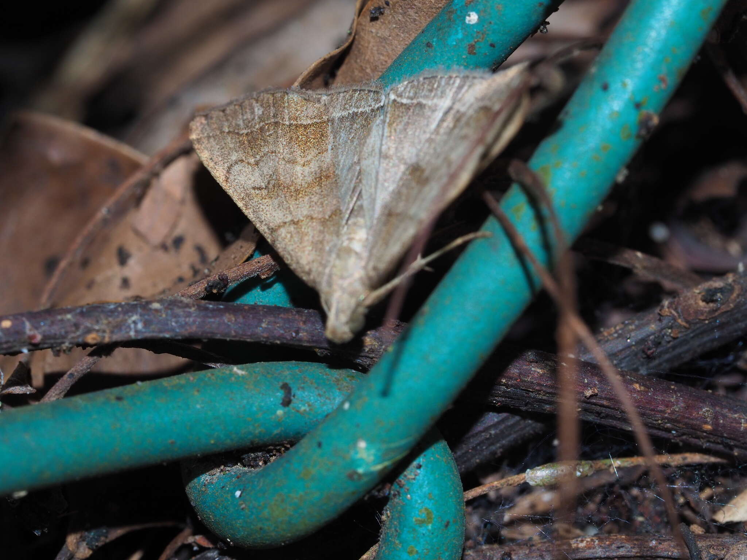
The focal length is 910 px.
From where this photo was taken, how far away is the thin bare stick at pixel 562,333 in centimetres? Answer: 4.4
